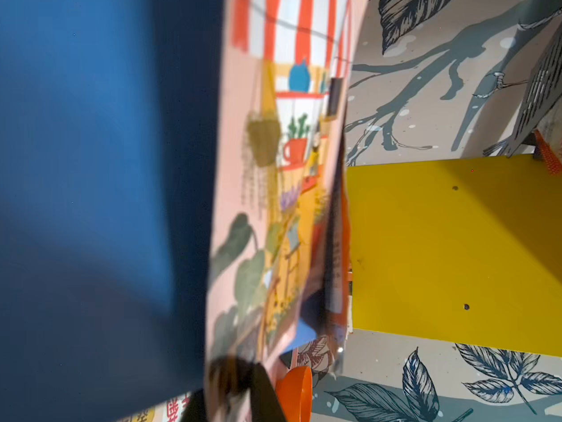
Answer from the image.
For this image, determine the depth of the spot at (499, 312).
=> 35.9 centimeters
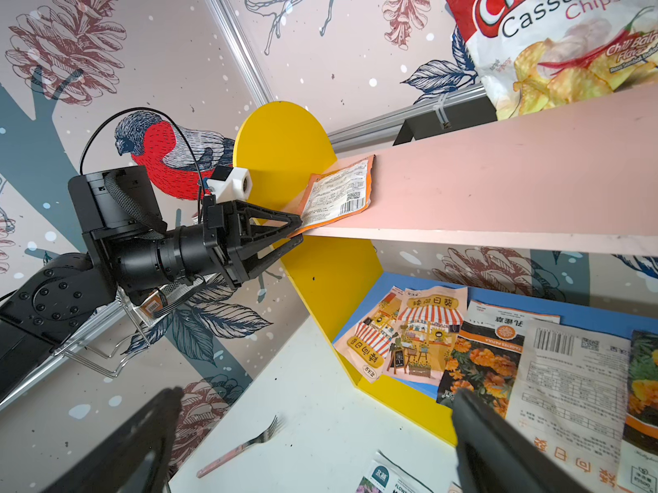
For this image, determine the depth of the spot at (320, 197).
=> 38.6 centimeters
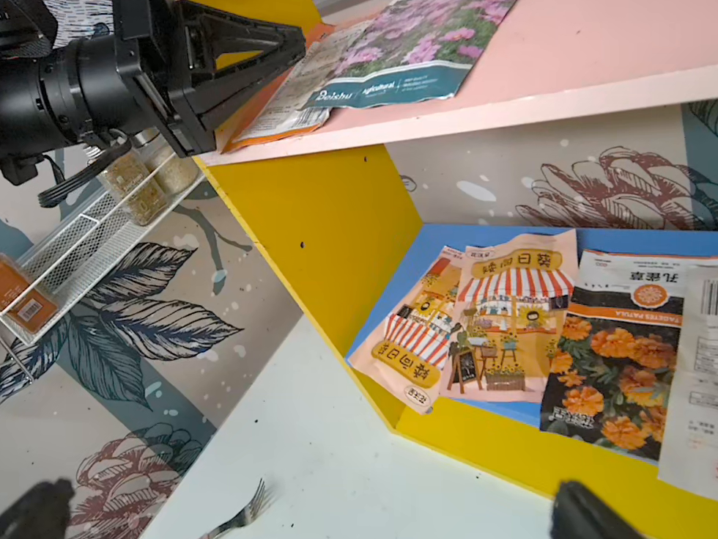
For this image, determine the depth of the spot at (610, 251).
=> 48.0 centimeters
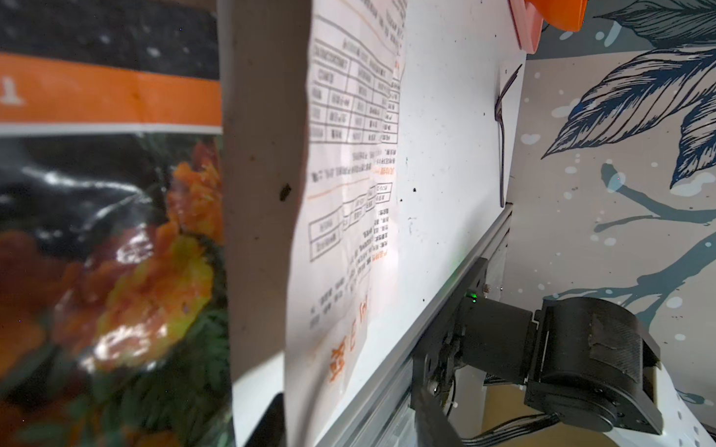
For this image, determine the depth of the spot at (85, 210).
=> 6.2 centimeters
